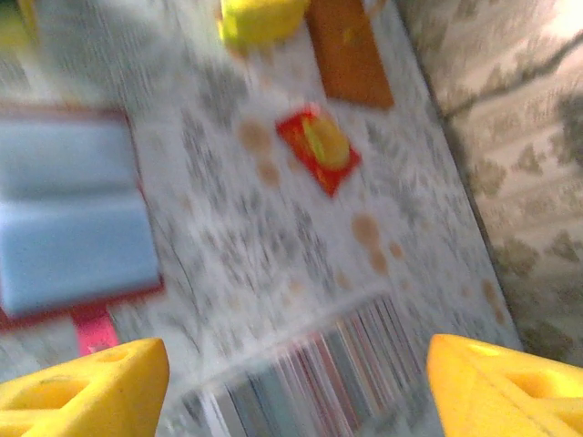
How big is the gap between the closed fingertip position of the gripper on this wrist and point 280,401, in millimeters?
182

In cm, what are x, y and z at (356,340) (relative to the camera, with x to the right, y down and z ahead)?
(5.4, 10.5, 30.5)

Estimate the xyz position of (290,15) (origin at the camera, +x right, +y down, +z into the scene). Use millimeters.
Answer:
(-5, -234, 406)

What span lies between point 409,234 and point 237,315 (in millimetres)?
273

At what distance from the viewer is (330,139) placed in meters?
0.412

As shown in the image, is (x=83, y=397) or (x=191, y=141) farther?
(x=191, y=141)

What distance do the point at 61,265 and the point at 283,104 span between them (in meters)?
0.284

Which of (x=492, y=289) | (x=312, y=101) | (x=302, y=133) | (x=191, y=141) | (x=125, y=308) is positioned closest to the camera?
(x=125, y=308)

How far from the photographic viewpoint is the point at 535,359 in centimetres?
7.3

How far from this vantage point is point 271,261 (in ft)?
1.137

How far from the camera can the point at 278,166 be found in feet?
1.264

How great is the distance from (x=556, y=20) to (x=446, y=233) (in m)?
0.342

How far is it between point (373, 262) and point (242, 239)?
0.569ft

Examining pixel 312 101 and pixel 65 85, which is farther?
pixel 312 101

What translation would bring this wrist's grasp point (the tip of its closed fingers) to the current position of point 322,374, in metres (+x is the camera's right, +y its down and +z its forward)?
(0.021, 0.086, 0.183)

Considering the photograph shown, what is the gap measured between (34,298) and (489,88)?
0.665 metres

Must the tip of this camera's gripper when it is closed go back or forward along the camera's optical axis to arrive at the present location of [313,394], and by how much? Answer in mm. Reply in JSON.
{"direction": "forward", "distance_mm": 173}

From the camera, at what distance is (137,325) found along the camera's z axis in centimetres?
26.4

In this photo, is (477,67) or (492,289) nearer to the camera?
(492,289)

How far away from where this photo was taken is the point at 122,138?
0.297 meters

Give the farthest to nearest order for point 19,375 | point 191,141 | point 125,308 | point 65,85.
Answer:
point 191,141
point 65,85
point 125,308
point 19,375

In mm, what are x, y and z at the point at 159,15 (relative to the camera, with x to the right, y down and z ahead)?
(-135, -205, 355)

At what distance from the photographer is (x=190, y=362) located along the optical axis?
0.912 feet

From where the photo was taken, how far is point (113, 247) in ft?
0.854

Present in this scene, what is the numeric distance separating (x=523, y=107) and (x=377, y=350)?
46.9 cm

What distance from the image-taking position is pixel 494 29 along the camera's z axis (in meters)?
0.571

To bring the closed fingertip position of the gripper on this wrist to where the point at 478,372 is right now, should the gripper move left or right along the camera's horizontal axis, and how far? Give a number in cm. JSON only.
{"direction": "right", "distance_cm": 3.5}
